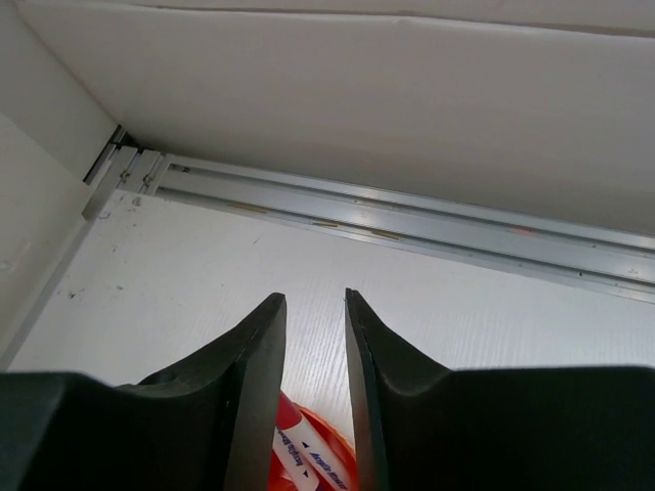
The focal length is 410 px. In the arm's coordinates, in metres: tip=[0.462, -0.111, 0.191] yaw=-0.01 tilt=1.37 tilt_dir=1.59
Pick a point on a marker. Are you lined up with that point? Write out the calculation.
Marker: pixel (310, 444)
Where the gripper would land, going straight down: (363, 381)
Gap right in the image ≈ -0.016 m
Gap up in the image ≈ -0.045 m
Image right, in the arm's axes = (cos(yaw), sin(yaw)) = (cos(-0.01), sin(-0.01)) = (1.000, -0.010)
Image up, in the arm's axes = (-sin(yaw), cos(yaw)) = (0.010, 1.000)
Move = gap right × image right + gap up × image up = -0.016 × (1.000, -0.010) + (-0.045) × (0.010, 1.000) = (-0.016, -0.045) m
New position = tip + move = (0.462, -0.111) + (-0.016, -0.045) = (0.446, -0.156) m
Length of the move = √((-0.016)² + (-0.045)²) = 0.048 m
Lined up (within 0.02 m)? 0.048 ≥ 0.02, so no
